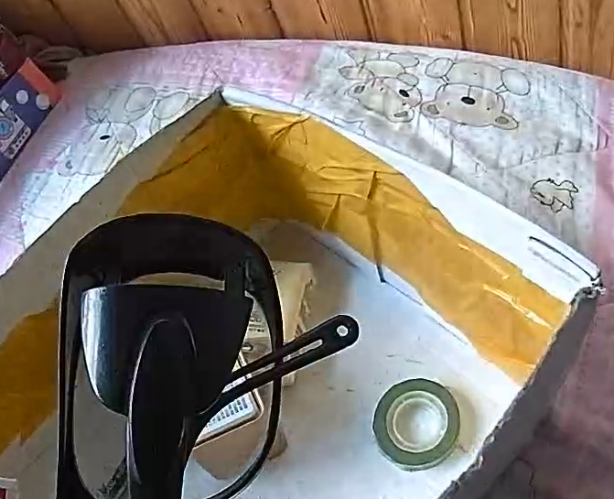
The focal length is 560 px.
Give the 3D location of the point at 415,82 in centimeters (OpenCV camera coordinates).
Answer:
(9.9, -14.4, 46.7)

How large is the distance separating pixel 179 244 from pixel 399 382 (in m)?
0.211

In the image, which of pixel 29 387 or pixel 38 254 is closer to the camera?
pixel 38 254

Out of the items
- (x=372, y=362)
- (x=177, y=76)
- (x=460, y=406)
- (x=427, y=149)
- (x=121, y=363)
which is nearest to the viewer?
(x=121, y=363)

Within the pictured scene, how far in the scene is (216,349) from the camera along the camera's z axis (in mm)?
110

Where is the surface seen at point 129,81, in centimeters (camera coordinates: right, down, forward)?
(-17.6, -18.7, 56.9)

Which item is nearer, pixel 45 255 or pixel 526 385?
pixel 526 385

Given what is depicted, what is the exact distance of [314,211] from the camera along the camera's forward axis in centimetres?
34.7

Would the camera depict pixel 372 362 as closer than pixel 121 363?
No

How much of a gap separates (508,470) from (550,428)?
0.034 metres

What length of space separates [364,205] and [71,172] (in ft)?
1.055

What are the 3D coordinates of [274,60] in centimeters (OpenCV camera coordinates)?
(-2.1, -18.0, 51.8)

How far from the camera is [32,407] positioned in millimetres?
303

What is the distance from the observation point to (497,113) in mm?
429

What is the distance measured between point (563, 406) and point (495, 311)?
7.4cm

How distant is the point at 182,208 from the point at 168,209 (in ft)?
0.034

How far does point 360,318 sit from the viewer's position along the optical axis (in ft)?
1.114

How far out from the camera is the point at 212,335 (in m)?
0.111

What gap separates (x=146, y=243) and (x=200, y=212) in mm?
230

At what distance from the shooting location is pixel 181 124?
0.305 meters

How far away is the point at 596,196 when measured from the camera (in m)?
0.363

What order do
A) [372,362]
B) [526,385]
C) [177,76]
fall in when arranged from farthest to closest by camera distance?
[177,76]
[372,362]
[526,385]

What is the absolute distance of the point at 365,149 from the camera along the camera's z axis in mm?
262
